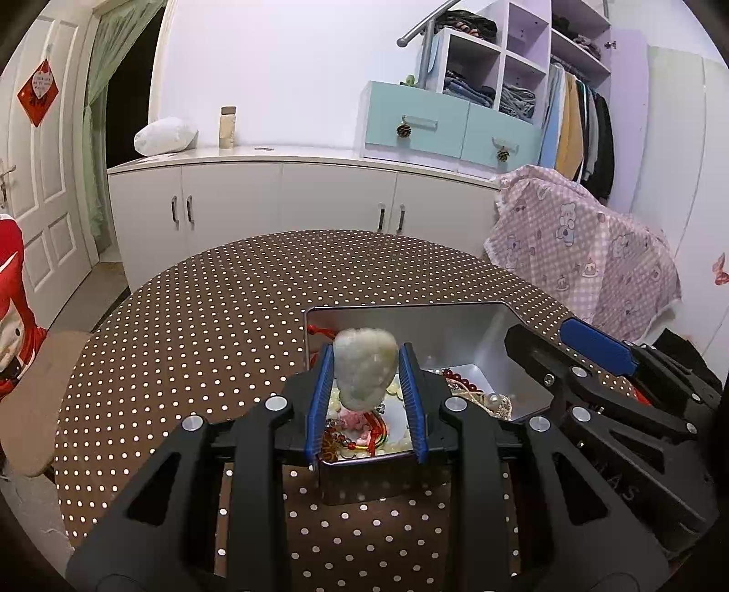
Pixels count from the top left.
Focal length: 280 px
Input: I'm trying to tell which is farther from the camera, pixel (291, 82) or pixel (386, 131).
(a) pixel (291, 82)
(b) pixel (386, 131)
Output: (a)
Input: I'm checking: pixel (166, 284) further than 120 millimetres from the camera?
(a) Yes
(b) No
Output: (a)
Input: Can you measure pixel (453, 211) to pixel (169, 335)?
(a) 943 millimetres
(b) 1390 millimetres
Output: (a)
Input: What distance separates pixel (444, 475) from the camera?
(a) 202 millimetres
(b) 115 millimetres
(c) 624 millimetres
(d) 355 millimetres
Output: (b)
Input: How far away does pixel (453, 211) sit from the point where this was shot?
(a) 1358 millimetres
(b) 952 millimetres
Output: (b)
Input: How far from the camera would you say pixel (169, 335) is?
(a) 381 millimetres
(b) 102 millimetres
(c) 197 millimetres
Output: (c)
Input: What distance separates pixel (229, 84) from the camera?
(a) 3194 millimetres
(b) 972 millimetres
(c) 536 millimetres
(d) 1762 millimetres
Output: (b)
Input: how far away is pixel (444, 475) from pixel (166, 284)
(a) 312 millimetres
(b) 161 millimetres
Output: (a)
